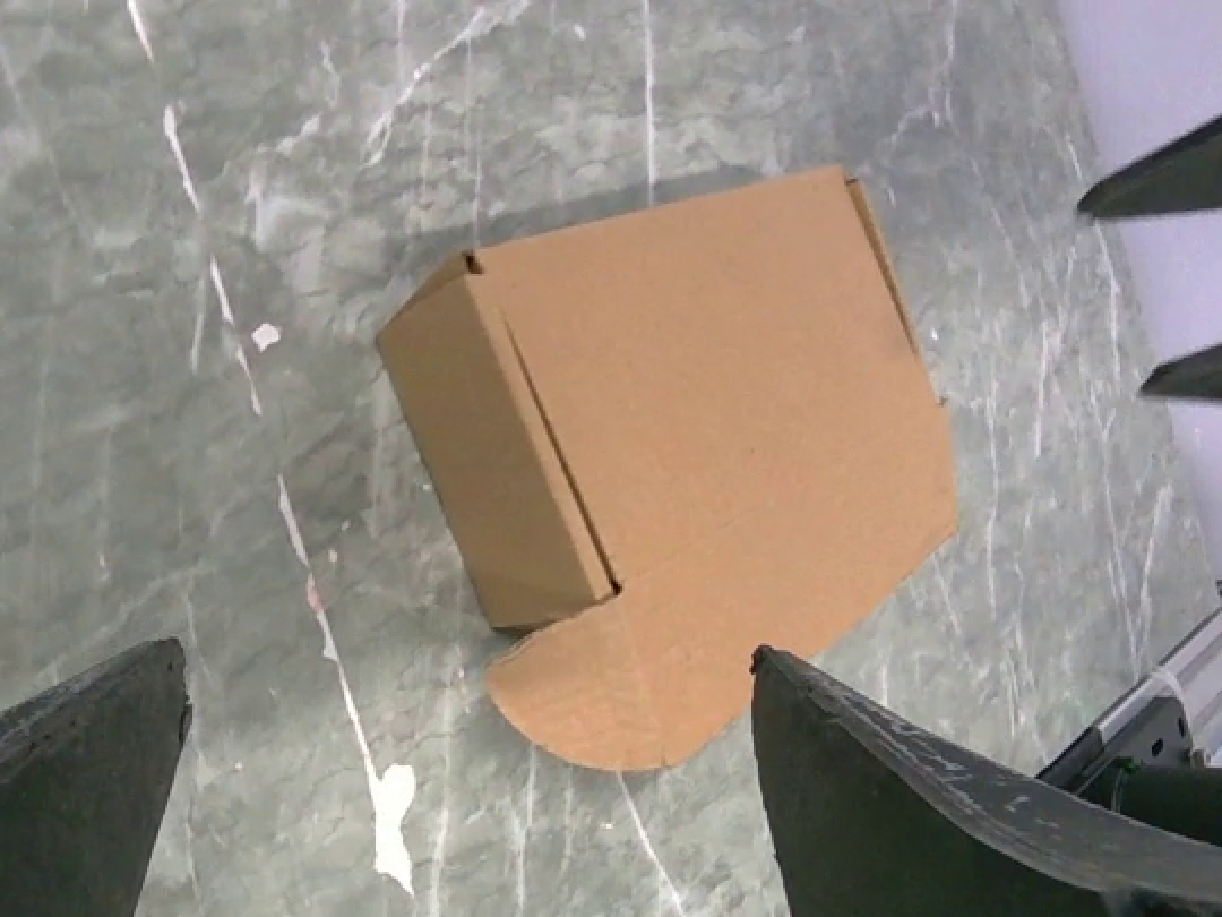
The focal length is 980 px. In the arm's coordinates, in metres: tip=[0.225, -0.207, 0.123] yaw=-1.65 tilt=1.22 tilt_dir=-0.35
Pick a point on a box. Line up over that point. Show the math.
Box: at (664, 386)
Going straight down, the gripper lands at: (206, 707)
Offset right in the picture ~ 0.097 m
Offset up in the picture ~ 0.090 m
Picture right, in the arm's axes = (cos(yaw), sin(yaw)) = (cos(-1.65), sin(-1.65)) = (-0.079, -0.997)
Picture up, in the arm's axes = (-sin(yaw), cos(yaw)) = (0.997, -0.079)
Move = offset right * picture right + offset up * picture up = 0.097 * (-0.079, -0.997) + 0.090 * (0.997, -0.079) = (0.082, -0.104) m
Goal = tip + move = (0.225, -0.207) + (0.082, -0.104) = (0.307, -0.311) m
Length of the move = sqrt(0.082**2 + (-0.104)**2) = 0.132 m
Lined up already (within 0.02 m)? 0.132 >= 0.02, so no
